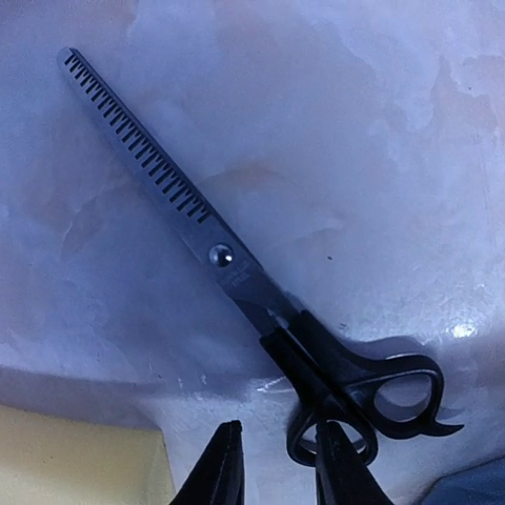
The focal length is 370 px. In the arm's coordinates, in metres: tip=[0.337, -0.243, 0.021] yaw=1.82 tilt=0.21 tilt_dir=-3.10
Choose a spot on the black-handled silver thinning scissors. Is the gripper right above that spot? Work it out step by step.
Black-handled silver thinning scissors: at (335, 381)
Spot straight below the gripper: (276, 406)
Offset right in the picture ≈ 0.016 m
Offset up in the picture ≈ 0.010 m
Picture right, in the arm's axes = (cos(yaw), sin(yaw)) = (cos(1.82), sin(1.82)) = (-0.247, 0.969)
Picture up, in the arm's axes = (-sin(yaw), cos(yaw)) = (-0.969, -0.247)
Move = offset right × picture right + offset up × picture up = 0.016 × (-0.247, 0.969) + 0.010 × (-0.969, -0.247) = (-0.014, 0.013) m
New position = tip + move = (0.337, -0.243) + (-0.014, 0.013) = (0.323, -0.230) m
Length of the move = √((-0.014)² + 0.013²) = 0.019 m
Lined up (within 0.02 m)? 0.019 < 0.02, so yes
